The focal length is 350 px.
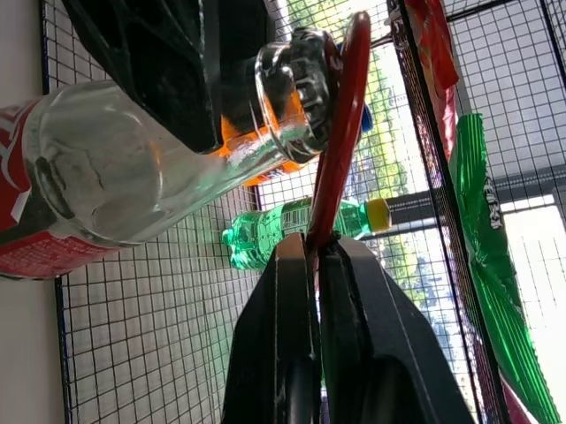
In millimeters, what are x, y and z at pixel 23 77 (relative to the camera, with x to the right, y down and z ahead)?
(-137, -71, 182)

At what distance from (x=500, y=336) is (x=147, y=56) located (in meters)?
0.180

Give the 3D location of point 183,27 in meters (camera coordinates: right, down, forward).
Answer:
(-0.018, -0.034, 0.064)

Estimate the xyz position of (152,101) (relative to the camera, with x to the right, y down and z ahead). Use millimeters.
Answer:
(-26, -22, 70)

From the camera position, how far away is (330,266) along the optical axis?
7.7 cm

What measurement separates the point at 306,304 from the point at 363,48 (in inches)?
1.97

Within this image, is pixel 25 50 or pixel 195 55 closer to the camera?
pixel 195 55

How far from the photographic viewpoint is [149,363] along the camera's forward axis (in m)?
0.228

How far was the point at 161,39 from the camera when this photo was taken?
6.5 centimetres

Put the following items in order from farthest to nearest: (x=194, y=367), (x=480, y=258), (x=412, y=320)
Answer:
(x=194, y=367) → (x=480, y=258) → (x=412, y=320)

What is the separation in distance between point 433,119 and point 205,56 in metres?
0.162

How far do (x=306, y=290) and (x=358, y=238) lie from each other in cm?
24.8

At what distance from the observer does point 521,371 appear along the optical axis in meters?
0.154

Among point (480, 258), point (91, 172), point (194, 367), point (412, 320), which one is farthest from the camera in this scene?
point (194, 367)

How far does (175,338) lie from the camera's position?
0.844ft

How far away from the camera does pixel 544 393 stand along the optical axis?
0.490 ft

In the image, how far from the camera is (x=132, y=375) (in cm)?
21.2

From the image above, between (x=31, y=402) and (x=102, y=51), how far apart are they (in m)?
0.166

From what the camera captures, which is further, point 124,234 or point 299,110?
point 124,234

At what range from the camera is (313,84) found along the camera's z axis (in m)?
0.073

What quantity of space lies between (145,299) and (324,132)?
20.5 centimetres

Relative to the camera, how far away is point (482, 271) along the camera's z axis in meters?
0.162

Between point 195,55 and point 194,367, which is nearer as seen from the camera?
point 195,55
